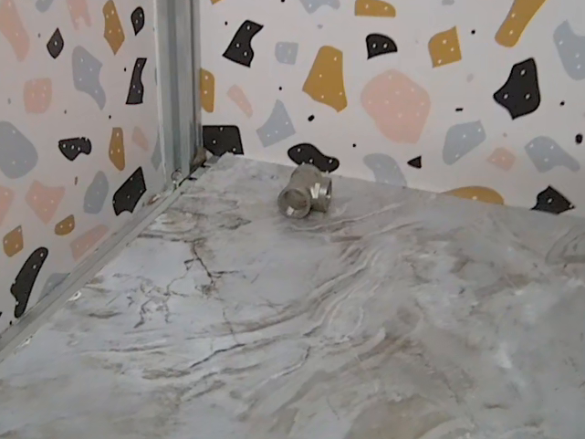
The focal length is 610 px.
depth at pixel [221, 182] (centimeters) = 55.4
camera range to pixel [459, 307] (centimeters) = 42.0
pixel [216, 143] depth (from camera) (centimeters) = 64.1
